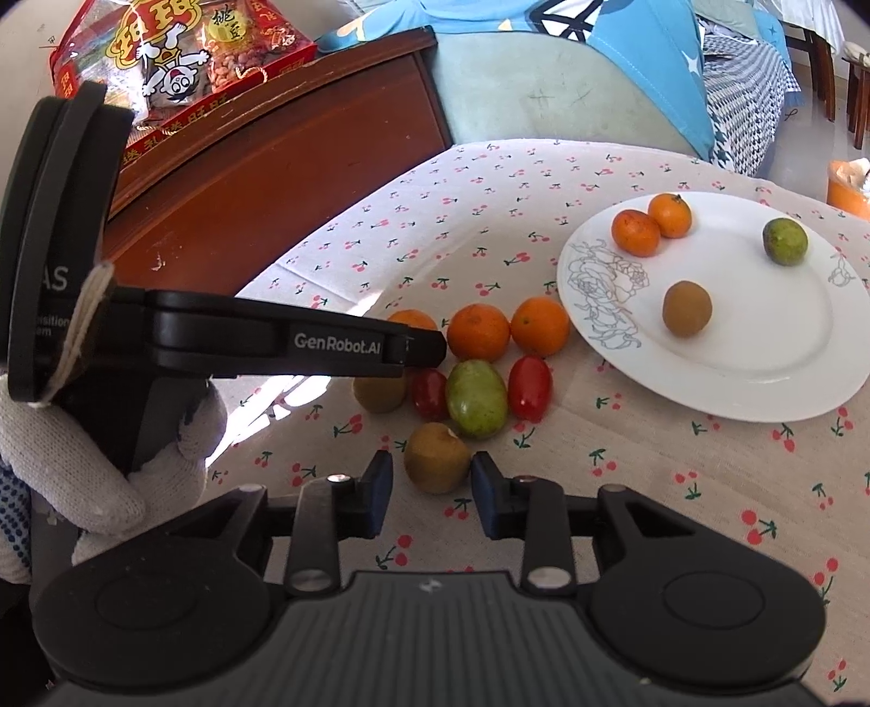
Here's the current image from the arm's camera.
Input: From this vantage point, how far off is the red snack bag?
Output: Close to 346 mm.
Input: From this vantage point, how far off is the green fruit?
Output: Close to 170 mm.
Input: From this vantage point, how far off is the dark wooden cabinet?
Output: Close to 353 mm.
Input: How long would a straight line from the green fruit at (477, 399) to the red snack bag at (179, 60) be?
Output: About 580 mm, straight-line.
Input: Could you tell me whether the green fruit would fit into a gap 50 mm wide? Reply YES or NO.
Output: YES
